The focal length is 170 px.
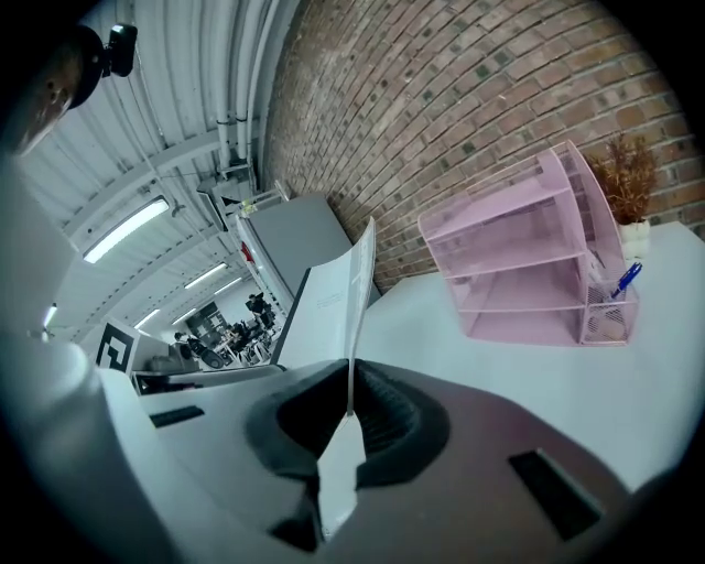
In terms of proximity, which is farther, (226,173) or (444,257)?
(226,173)

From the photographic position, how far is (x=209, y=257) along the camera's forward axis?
308.4 centimetres

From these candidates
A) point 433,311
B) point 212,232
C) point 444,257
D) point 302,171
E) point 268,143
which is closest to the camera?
point 444,257

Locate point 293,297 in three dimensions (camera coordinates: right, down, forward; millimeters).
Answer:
(-298, 101, 831)

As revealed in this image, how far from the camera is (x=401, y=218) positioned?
0.74m

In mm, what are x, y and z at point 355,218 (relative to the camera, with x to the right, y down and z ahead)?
(26, -369, 987)

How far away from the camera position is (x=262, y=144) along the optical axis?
1.35 meters

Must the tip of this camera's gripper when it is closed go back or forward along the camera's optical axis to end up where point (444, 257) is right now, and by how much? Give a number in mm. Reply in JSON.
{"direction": "forward", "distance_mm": 172}

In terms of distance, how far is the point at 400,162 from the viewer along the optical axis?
1.928 ft

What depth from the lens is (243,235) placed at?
2.650 ft

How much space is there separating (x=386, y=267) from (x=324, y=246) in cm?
39.5

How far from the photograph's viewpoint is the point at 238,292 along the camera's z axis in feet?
13.17

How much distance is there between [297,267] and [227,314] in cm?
441.7

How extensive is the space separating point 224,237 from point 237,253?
590 mm

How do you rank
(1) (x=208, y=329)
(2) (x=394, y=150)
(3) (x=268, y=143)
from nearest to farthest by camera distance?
(2) (x=394, y=150)
(3) (x=268, y=143)
(1) (x=208, y=329)

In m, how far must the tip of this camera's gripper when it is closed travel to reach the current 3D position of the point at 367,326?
0.59

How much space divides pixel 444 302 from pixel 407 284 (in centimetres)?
32.9

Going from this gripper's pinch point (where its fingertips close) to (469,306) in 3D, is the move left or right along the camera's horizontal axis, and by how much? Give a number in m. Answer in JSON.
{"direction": "right", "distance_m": 0.238}

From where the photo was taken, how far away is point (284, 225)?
85.2 cm

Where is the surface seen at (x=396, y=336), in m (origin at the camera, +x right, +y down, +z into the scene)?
(0.141, 0.183, 0.497)

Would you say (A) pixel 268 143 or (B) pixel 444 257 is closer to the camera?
(B) pixel 444 257

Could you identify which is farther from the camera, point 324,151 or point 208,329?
point 208,329

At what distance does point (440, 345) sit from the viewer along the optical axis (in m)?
0.35

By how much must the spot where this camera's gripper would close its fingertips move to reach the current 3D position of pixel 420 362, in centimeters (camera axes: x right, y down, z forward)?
(16.8, 14.3, 23.9)

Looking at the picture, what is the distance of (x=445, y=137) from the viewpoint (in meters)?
0.41

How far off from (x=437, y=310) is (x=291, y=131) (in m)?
1.45

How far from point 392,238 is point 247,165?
1.80m
